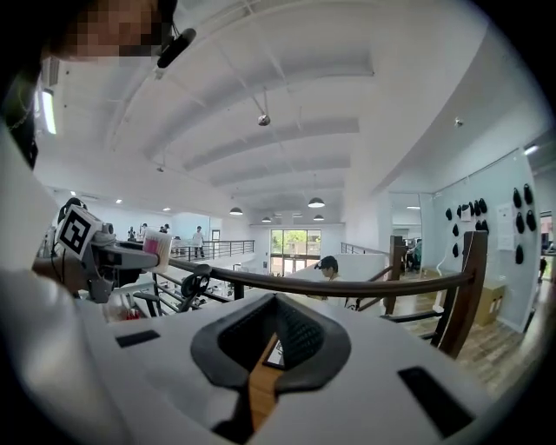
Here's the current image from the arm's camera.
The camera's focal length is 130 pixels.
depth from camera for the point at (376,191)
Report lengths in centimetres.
Approximately 223.2cm.

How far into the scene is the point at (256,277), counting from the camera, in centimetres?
The point at (256,277) sits about 76.5cm away.

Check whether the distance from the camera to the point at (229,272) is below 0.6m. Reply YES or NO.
NO

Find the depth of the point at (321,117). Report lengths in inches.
The camera is 89.3in from the point at (321,117).

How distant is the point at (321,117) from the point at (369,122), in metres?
Estimated: 1.022m.

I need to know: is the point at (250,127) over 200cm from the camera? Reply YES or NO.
YES

